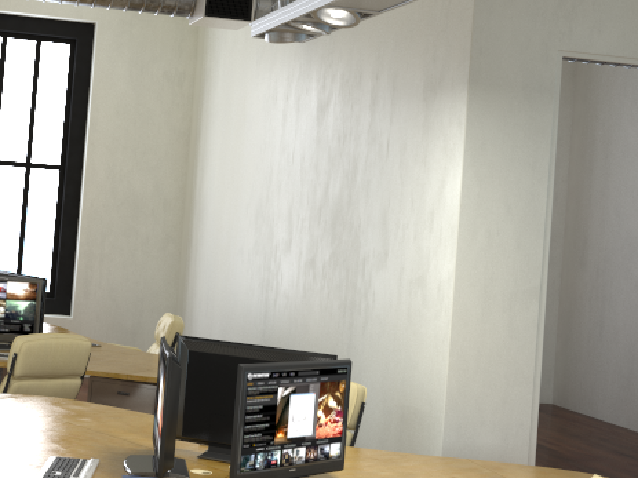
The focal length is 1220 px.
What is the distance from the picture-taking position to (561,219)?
15.3m

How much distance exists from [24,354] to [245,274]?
3621 mm

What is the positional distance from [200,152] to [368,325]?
5299 millimetres

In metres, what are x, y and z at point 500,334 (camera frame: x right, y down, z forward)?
(1.02, 0.54, 7.32)

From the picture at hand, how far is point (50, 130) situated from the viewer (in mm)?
21126

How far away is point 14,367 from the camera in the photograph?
7834 mm

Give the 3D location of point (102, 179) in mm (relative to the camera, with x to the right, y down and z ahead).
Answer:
(-2401, -653, 13404)

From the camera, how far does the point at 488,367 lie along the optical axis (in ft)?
24.0

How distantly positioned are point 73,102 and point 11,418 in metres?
7.61

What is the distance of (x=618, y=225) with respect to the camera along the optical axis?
46.7 ft

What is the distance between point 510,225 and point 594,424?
710 centimetres

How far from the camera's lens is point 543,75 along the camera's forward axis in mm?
7354

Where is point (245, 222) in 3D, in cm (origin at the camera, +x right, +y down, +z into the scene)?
(-68, -15, 1131)

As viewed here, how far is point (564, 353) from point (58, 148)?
33.0ft

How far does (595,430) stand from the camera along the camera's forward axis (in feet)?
44.2

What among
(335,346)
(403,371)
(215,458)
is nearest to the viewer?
(215,458)

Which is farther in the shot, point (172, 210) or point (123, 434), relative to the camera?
point (172, 210)

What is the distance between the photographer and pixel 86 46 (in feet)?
44.2

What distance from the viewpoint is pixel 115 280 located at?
13.5m

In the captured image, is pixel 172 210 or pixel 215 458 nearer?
pixel 215 458

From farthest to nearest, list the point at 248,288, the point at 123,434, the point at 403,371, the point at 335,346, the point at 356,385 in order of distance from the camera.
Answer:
1. the point at 248,288
2. the point at 335,346
3. the point at 403,371
4. the point at 356,385
5. the point at 123,434

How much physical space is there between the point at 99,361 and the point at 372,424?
217 cm

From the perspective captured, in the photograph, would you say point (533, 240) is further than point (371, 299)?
No
